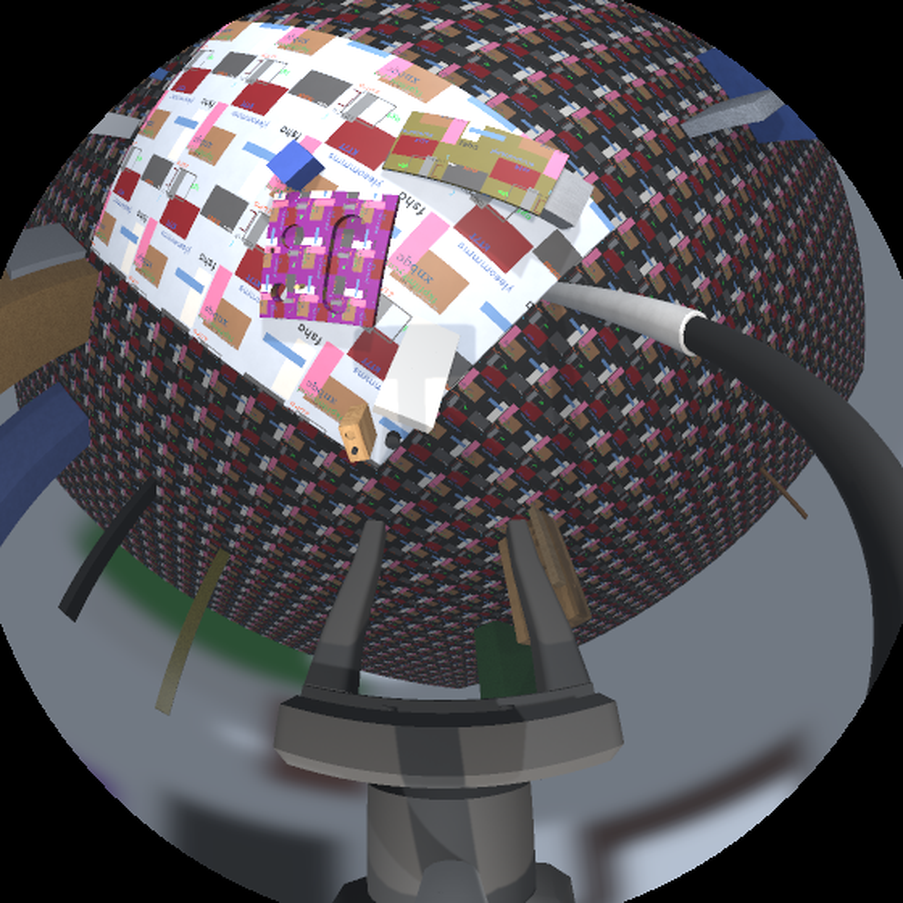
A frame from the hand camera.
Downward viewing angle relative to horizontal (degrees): 57
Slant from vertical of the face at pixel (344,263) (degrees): 90
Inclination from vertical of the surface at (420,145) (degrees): 77
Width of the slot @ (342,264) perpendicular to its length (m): 0.048
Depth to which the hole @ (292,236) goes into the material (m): 0.011
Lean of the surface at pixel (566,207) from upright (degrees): 89
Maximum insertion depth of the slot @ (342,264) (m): 0.018
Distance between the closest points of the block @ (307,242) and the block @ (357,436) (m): 0.129
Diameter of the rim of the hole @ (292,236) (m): 0.036
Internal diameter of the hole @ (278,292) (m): 0.029
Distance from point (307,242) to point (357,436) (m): 0.291
